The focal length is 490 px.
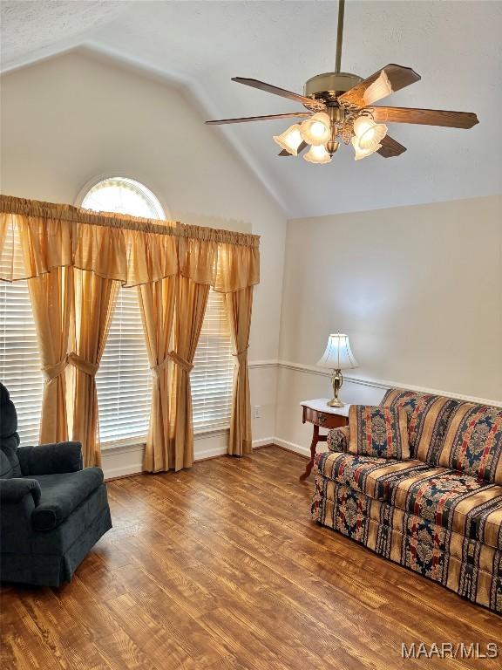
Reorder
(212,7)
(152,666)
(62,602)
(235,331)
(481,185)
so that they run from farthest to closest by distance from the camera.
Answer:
(235,331) → (481,185) → (212,7) → (62,602) → (152,666)

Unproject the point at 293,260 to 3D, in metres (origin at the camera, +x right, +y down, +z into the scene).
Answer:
(0.46, -0.81, 5.38)

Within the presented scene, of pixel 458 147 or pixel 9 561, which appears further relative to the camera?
pixel 458 147

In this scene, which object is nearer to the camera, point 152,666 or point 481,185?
point 152,666

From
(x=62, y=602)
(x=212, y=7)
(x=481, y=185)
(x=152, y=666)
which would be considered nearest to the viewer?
(x=152, y=666)

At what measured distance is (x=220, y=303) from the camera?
4.94 m

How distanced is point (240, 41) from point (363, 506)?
3351mm

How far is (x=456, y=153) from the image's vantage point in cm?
361

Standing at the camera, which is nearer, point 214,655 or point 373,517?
point 214,655

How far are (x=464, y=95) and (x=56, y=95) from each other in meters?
2.91

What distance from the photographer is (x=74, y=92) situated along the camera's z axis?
12.5ft

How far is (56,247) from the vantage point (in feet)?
12.1

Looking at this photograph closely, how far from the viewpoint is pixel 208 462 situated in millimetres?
4879

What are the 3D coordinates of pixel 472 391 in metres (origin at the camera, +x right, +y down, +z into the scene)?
(1.74, 0.44, 3.85)

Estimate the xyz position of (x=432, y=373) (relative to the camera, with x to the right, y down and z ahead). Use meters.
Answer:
(1.52, 0.32, 4.12)

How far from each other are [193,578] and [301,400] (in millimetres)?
2637

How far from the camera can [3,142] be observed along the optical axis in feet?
11.5

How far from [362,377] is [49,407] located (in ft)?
9.03

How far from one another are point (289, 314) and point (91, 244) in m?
2.34

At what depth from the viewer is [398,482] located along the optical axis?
3162 millimetres

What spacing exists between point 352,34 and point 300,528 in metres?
3.35

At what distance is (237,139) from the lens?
467 cm

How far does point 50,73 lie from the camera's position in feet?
12.0
